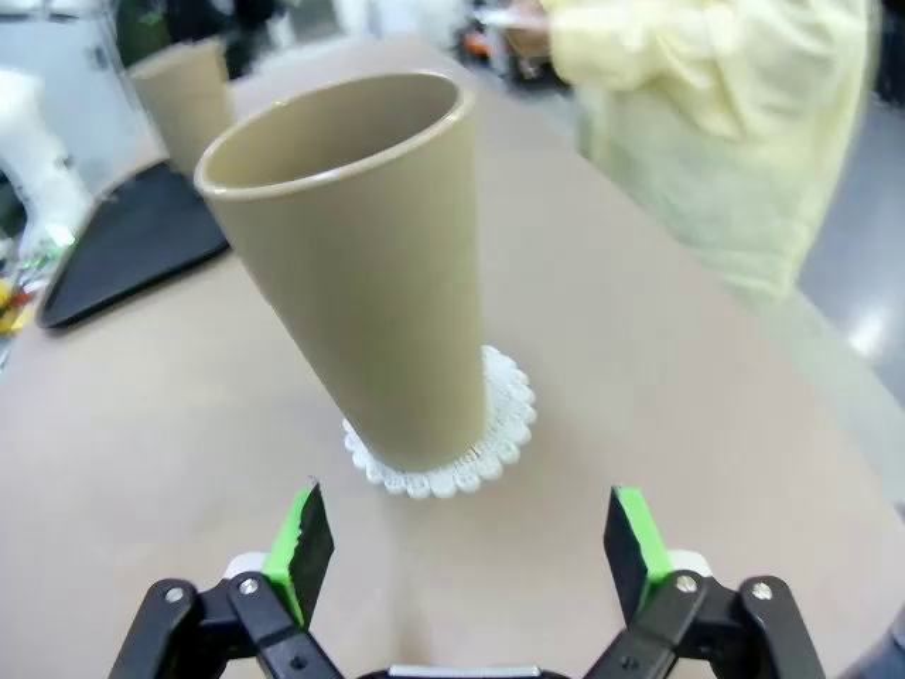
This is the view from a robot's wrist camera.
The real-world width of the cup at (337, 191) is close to 7.4 cm.
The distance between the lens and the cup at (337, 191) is 11.6 cm.
